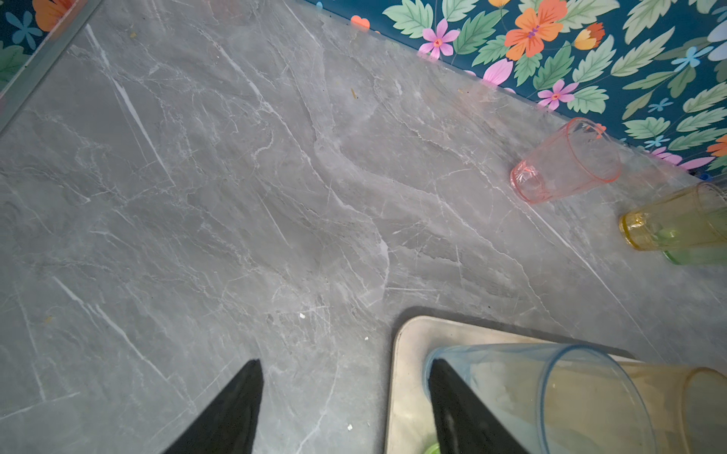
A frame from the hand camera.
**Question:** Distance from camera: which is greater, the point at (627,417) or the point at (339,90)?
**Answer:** point at (339,90)

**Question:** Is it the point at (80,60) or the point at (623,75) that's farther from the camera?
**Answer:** point at (623,75)

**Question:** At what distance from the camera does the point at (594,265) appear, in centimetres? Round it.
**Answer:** 38

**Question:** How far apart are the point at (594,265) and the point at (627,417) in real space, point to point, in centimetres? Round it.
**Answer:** 30

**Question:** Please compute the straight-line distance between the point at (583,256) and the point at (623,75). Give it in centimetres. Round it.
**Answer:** 30

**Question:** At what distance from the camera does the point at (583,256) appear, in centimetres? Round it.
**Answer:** 38

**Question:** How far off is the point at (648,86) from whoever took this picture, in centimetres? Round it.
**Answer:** 43

